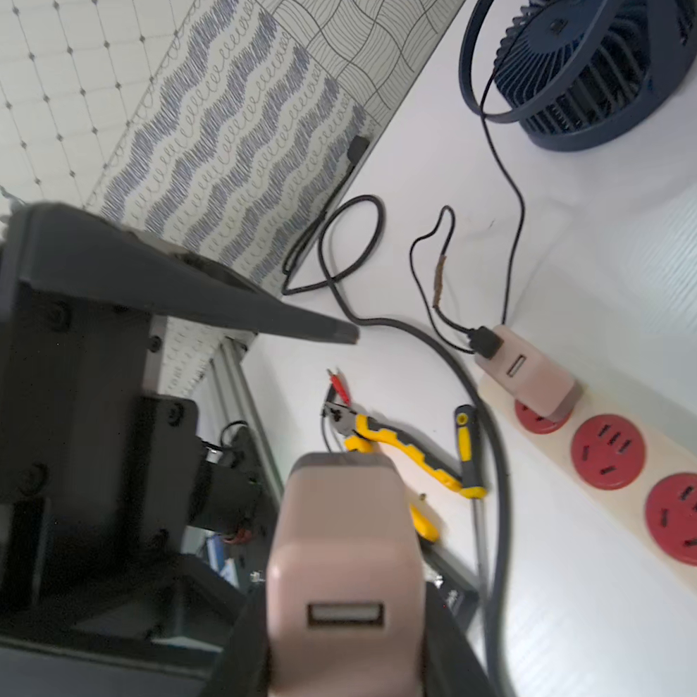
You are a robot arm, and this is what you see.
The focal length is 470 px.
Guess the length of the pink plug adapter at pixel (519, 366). about 2.1 in
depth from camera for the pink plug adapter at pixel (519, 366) about 9.9 in
